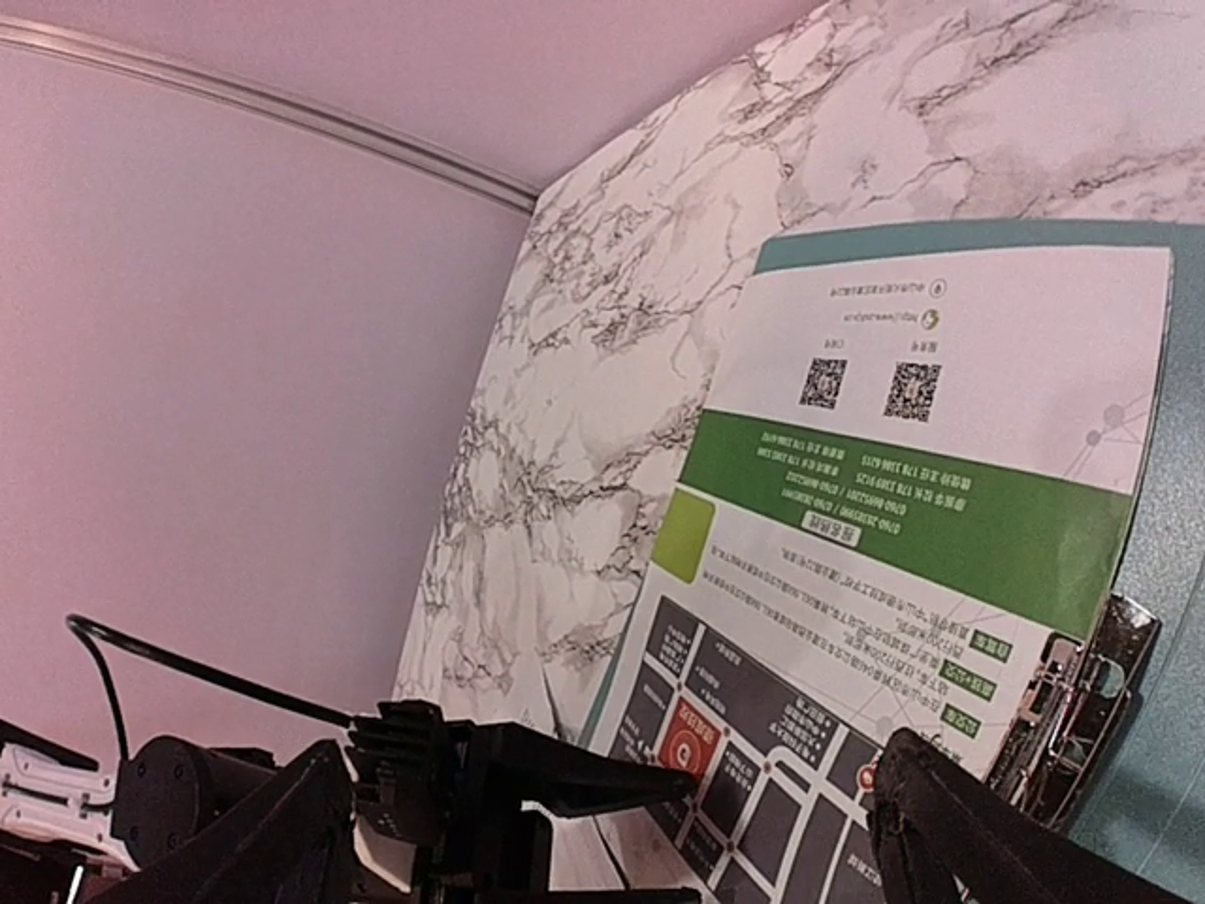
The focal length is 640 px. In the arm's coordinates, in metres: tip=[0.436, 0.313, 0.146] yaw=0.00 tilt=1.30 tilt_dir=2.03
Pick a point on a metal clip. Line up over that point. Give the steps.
Metal clip: pixel (1077, 697)
Spot straight below the gripper: (973, 761)
Error right in the image ≈ 0.034 m
Error up in the image ≈ 0.008 m
Image right, in the arm's axes = (cos(yaw), sin(yaw)) = (cos(0.00), sin(0.00)) = (1.000, 0.000)
Image up, in the arm's axes = (-sin(yaw), cos(yaw)) = (0.000, 1.000)
Move = error right × image right + error up × image up = 0.034 × (1.000, 0.000) + 0.008 × (0.000, 1.000) = (0.034, 0.008) m
Target = tip + move = (0.436, 0.313) + (0.034, 0.008) = (0.470, 0.321) m
Distance to move = √(0.034² + 0.008²) = 0.035 m
Lined up already (within 0.02 m)? 0.035 ≥ 0.02, so no
